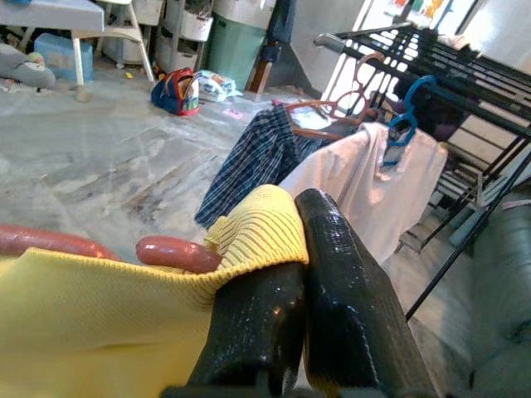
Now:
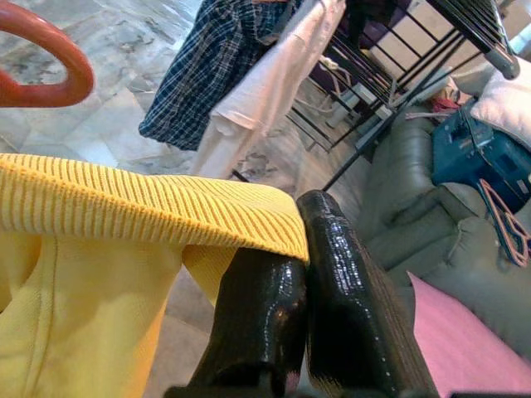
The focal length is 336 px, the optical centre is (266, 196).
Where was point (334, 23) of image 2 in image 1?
[399, 154]
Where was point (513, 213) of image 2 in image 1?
out of view
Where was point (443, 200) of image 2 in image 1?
out of view
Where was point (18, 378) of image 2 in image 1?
out of view
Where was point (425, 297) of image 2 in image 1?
out of view
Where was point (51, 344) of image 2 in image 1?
out of view
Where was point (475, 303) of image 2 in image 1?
out of view
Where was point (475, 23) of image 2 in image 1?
out of view
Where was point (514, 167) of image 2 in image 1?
out of view
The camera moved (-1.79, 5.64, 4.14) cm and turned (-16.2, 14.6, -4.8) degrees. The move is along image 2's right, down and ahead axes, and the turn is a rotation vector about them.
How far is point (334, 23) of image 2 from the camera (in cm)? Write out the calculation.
Match in image 1: (399, 154)
Lens distortion: small
With the camera's turn undone = (399, 154) rotated by (16.2, -14.6, 4.8) degrees = (320, 66)
Shift in y = 66 - 23 = 43 px
Pixels from centre = 66 - 196 = -130 px
Depth = (focal length * move down - pixels from centre * move ahead) / shift = (336 * 5.64 - (-130) * 4.14) / 43 = (1895.04 - (-538.2)) / 43 = 2433.24 / 43 = 56.6 cm
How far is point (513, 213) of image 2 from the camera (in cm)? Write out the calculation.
Match in image 1: out of view, so can't triangulate
Depth: about 105.0 cm
